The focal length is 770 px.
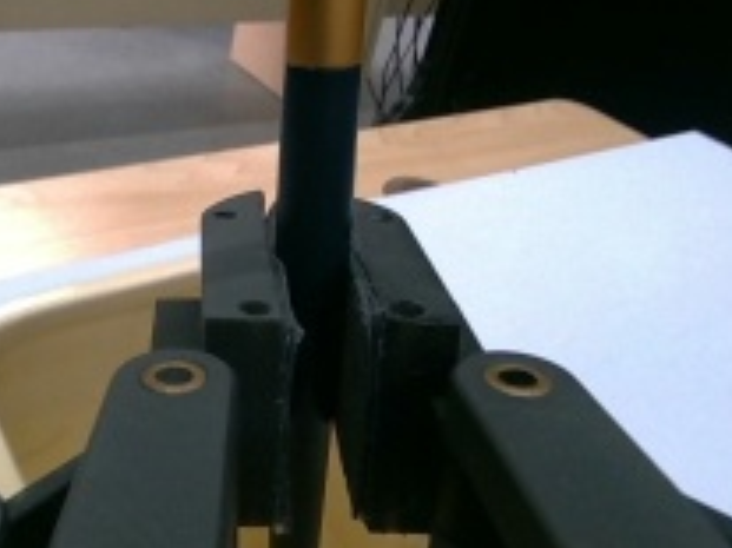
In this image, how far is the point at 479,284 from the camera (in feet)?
1.216

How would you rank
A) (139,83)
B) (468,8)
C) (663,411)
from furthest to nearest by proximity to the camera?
(139,83) > (468,8) > (663,411)

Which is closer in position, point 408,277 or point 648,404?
point 408,277

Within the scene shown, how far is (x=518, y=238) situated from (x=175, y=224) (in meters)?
0.176

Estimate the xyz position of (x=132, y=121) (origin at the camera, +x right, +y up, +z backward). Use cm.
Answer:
(-60.6, 39.6, -192.0)

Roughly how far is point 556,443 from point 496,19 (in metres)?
1.485

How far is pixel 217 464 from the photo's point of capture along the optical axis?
0.202ft

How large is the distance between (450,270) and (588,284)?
0.222 feet

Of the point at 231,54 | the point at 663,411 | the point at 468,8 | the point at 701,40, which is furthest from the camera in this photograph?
the point at 231,54

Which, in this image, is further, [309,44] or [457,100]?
[457,100]

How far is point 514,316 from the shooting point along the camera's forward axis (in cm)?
35.8

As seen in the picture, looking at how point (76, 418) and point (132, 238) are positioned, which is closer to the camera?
point (76, 418)

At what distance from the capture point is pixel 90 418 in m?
0.141

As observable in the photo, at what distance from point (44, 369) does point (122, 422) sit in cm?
7.1

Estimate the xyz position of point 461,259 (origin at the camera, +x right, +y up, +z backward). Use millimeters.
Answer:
(44, 7, -386)

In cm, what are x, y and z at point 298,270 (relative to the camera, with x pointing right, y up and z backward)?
(-0.9, 0.0, -9.6)

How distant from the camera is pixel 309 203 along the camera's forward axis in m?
0.094

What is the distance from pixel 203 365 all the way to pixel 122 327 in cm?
6.9

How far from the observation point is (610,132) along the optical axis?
609 mm

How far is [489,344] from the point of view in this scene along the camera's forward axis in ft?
1.101

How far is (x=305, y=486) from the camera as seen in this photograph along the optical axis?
0.341 feet

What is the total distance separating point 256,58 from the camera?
228.3 cm

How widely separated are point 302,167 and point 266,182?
1.165 feet
